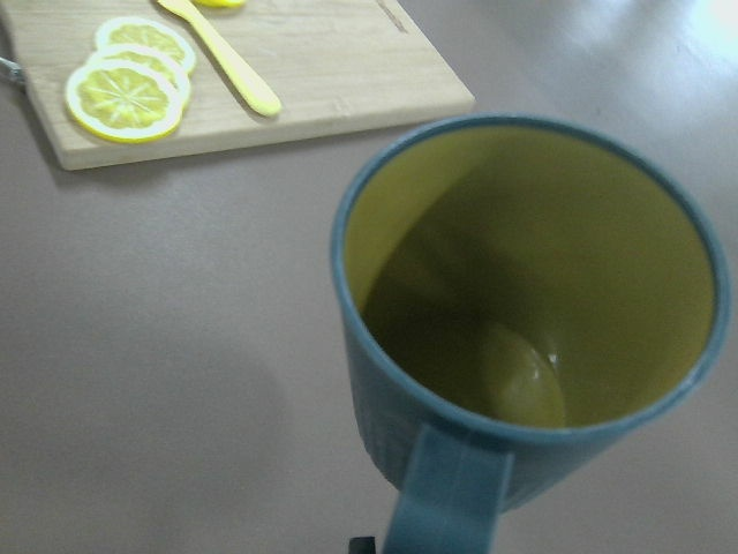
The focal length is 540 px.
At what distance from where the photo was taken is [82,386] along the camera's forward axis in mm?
237

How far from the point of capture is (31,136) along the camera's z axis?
29.4cm

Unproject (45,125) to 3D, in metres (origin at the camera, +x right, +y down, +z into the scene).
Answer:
(-0.175, -0.084, 0.288)

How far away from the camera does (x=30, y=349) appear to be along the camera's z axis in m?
0.24

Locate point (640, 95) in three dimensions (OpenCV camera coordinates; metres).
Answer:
(0.334, -0.228, 0.659)

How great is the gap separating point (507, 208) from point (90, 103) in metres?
0.25

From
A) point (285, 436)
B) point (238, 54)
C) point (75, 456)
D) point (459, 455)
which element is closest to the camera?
point (459, 455)

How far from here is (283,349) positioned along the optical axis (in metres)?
0.29

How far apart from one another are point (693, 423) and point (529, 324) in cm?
30.7

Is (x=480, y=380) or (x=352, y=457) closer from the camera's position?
(x=480, y=380)

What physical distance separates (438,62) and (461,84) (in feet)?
0.10

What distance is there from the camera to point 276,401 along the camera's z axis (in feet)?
0.88

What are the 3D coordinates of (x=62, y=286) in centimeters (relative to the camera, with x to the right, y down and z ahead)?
(-14.7, 0.3, 25.7)

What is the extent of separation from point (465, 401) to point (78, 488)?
0.17m

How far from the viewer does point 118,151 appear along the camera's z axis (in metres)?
0.29

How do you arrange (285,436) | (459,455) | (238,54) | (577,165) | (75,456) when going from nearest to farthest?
(459,455), (577,165), (75,456), (285,436), (238,54)

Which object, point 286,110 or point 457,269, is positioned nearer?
point 457,269

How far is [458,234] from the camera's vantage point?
148 millimetres

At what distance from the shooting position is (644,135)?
60.2 cm

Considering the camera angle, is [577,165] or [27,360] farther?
[27,360]

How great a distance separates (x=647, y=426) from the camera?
36.7 centimetres

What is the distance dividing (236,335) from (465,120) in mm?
194

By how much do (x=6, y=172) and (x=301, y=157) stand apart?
17.0 centimetres
